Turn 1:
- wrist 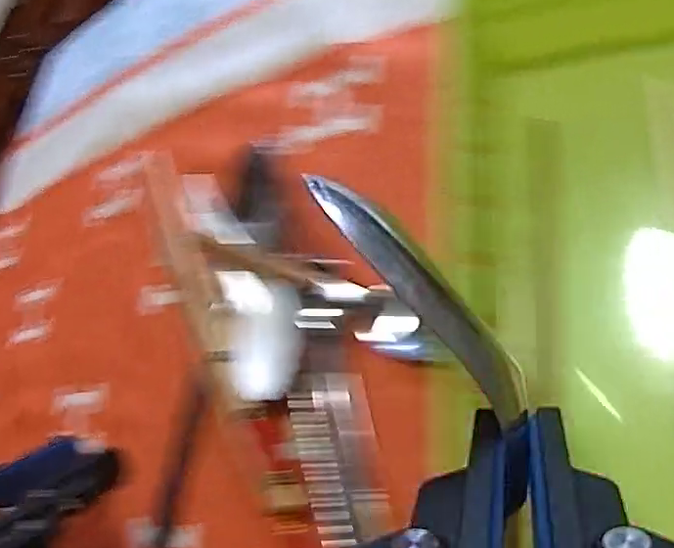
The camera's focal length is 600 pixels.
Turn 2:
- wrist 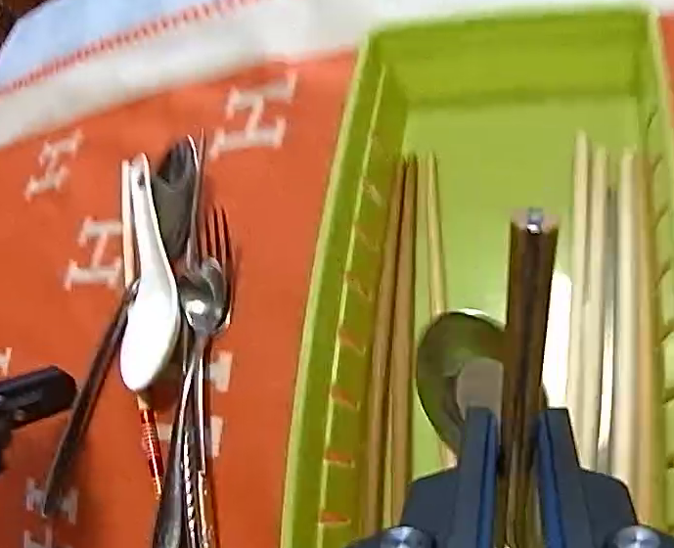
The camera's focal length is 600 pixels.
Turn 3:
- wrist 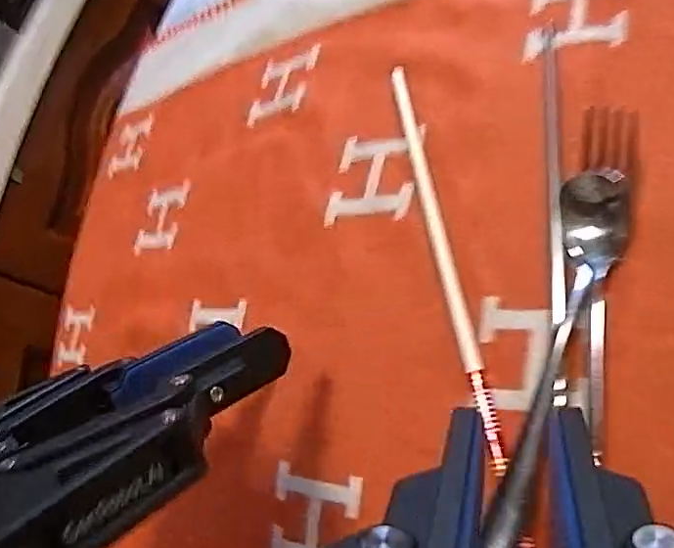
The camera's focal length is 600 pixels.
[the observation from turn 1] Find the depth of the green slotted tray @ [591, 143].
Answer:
Around 0.205 metres.
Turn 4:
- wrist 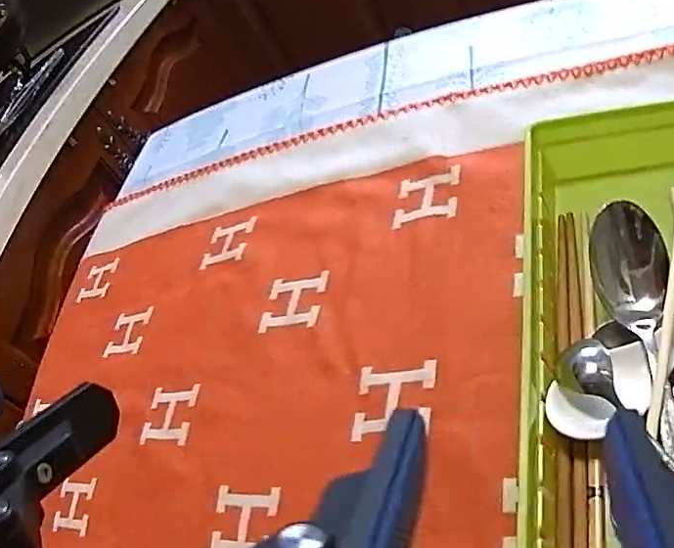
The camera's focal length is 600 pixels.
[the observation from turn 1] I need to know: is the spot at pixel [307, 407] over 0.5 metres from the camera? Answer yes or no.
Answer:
No.
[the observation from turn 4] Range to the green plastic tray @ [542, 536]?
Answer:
Roughly 0.212 metres.
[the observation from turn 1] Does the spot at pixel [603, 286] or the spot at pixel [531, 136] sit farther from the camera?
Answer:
The spot at pixel [531, 136] is the farther one.
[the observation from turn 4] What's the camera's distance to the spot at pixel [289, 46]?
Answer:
Looks like 1.128 metres.
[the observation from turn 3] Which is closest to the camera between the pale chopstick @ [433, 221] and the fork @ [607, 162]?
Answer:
Closer: the fork
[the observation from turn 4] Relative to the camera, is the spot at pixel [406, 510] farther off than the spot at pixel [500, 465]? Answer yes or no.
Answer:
No.
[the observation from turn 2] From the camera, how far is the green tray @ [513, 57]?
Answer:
It's about 0.231 metres away.
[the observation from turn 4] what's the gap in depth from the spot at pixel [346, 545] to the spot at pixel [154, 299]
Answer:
The spot at pixel [154, 299] is 0.416 metres farther back.
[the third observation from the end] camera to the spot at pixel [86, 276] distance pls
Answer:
About 0.320 metres from the camera.
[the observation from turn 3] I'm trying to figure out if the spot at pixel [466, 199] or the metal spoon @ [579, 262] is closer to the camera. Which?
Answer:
That would be the metal spoon @ [579, 262].
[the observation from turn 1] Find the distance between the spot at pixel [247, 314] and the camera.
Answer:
Somewhere near 0.253 metres.
